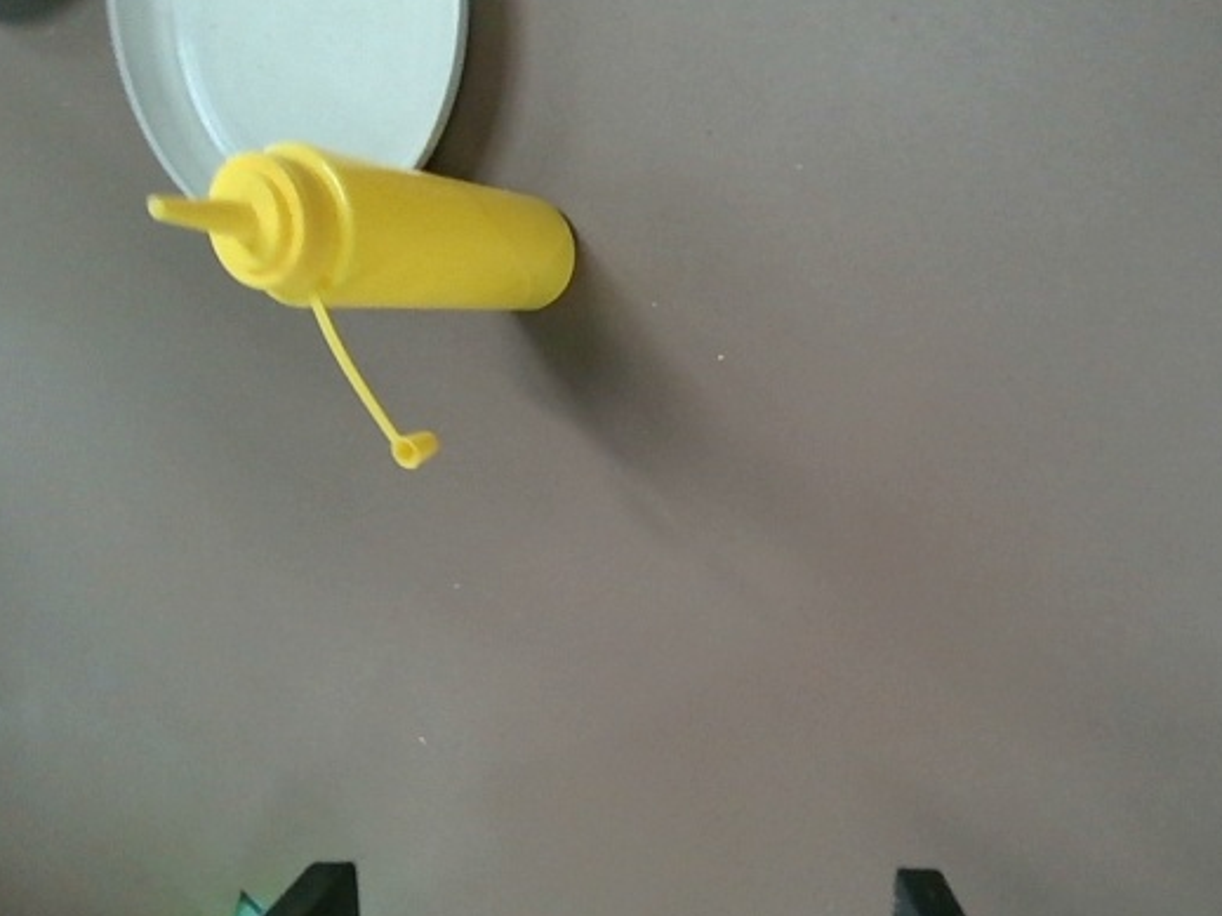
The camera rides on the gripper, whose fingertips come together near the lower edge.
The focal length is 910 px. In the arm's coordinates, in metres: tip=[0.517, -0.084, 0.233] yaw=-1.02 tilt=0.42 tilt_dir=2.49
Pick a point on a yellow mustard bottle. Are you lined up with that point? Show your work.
Yellow mustard bottle: at (321, 229)
Spot straight below the gripper: (881, 564)
Gap right in the picture ≈ -0.141 m
Gap up in the picture ≈ 0.125 m
Picture right, in the arm's axes = (cos(yaw), sin(yaw)) = (cos(-1.02), sin(-1.02)) = (0.523, -0.852)
Picture up, in the arm's axes = (-sin(yaw), cos(yaw)) = (0.852, 0.523)
Move = gap right × picture right + gap up × picture up = -0.141 × (0.523, -0.852) + 0.125 × (0.852, 0.523) = (0.033, 0.186) m
Target = tip + move = (0.517, -0.084) + (0.033, 0.186) = (0.550, 0.102) m
Distance to move = √(0.033² + 0.186²) = 0.189 m
Lined up (within 0.02 m)? 0.189 ≥ 0.02, so no
